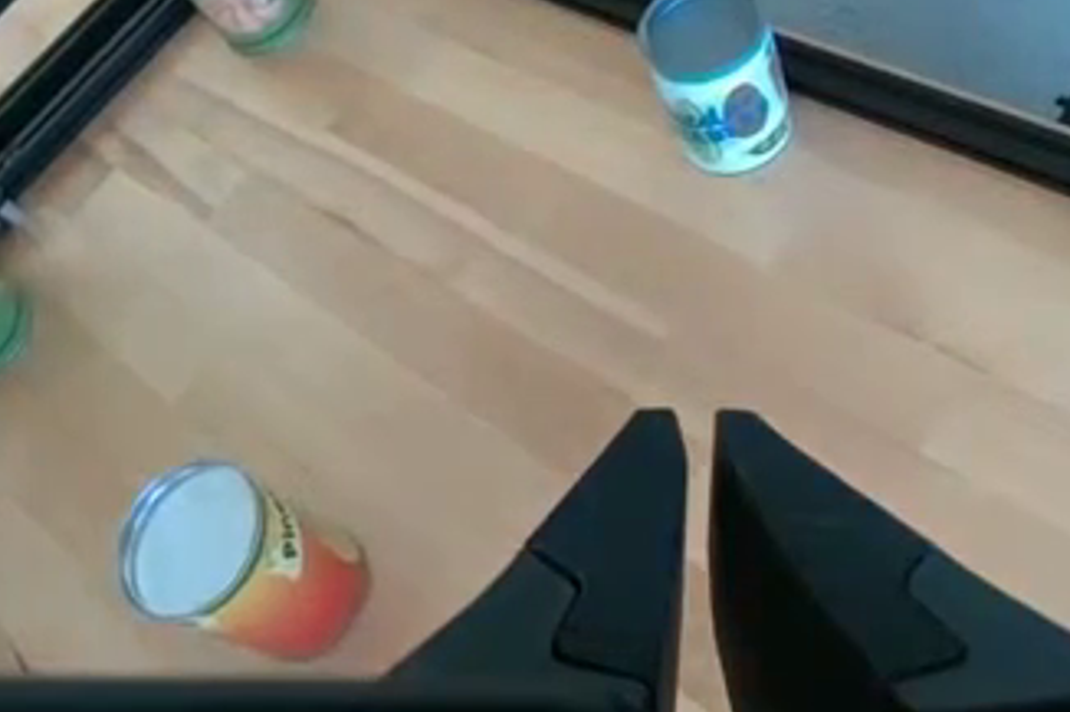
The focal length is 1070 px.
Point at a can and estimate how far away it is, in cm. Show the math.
Location: (710, 44)
Endpoints: (661, 95), (776, 56)
Apparent size = √((776 − 661)² + (95 − 56)²) = 121 px
Physical size ≈ 5.9 cm
Depth = focal length × physical size / apparent size = 1070 × 5.9 / 121 = 52.2 cm
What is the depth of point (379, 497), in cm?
53.5
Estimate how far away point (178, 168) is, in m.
0.709
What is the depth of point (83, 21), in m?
0.802
